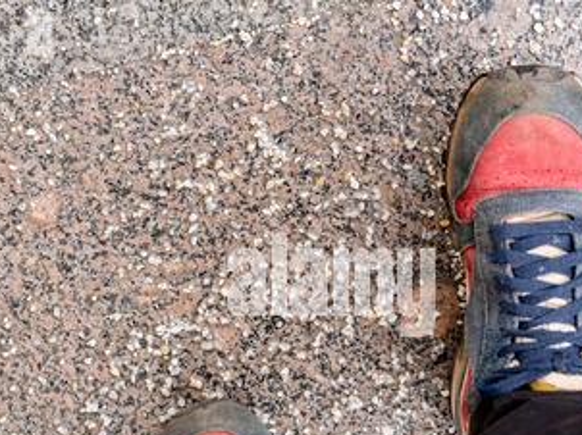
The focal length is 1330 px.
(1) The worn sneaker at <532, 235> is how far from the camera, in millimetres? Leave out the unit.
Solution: 803
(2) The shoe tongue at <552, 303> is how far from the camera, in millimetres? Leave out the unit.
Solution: 801
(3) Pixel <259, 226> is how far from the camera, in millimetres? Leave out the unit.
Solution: 831
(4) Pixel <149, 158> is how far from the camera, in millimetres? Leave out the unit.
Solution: 824
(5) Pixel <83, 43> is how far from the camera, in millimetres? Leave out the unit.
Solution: 817
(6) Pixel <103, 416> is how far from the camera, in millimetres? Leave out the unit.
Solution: 843
